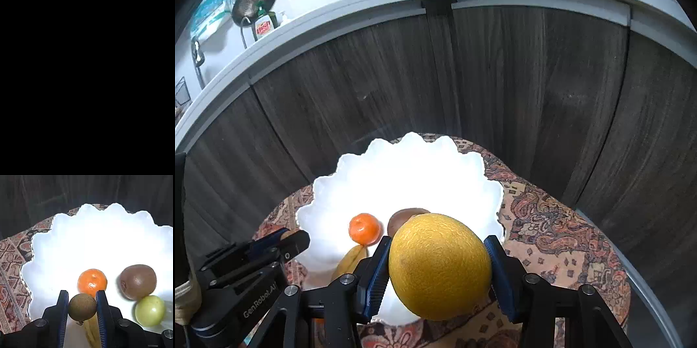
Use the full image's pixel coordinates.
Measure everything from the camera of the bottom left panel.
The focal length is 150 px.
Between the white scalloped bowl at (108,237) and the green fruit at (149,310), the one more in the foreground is the green fruit.
